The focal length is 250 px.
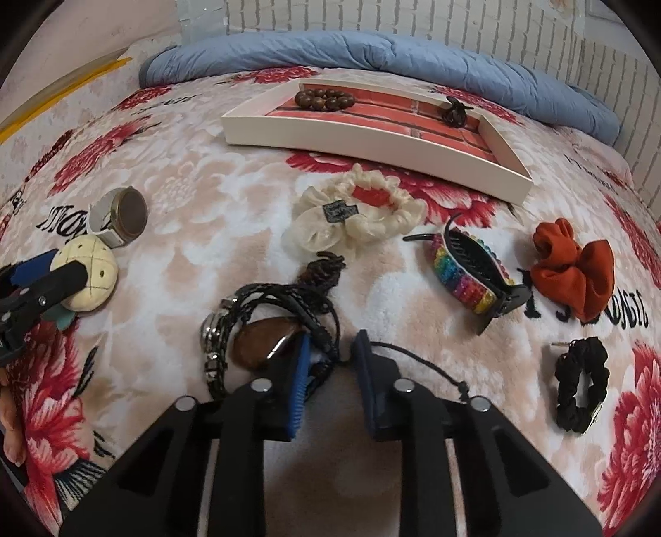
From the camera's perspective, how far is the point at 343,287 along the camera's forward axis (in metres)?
0.141

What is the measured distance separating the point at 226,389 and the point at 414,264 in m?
0.128

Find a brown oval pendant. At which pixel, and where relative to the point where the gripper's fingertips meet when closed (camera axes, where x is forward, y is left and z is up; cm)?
(260,343), offset (-2.1, 3.3, 0.4)

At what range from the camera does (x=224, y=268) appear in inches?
5.81

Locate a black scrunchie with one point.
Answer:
(582, 384)

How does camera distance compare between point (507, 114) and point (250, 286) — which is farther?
point (507, 114)

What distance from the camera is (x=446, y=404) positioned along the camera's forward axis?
0.231 feet

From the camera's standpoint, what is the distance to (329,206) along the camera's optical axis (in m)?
0.159

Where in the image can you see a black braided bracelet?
(282, 302)

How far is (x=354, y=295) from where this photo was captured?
13.8 centimetres

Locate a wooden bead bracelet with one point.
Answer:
(324, 99)

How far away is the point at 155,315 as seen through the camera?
12.3 centimetres

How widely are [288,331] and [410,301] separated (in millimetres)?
69

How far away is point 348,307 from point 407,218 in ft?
0.192

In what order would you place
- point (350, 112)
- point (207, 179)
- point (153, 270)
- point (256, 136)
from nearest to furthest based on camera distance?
1. point (153, 270)
2. point (207, 179)
3. point (256, 136)
4. point (350, 112)

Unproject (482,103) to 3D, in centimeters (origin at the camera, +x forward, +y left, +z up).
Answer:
(51.3, -43.1, 48.1)

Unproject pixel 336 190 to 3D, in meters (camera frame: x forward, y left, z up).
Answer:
(0.162, -0.003, 0.053)

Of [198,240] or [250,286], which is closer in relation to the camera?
[250,286]

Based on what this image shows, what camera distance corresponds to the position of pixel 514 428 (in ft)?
0.163

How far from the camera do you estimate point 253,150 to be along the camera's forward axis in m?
0.239

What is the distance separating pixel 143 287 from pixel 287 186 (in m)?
0.136
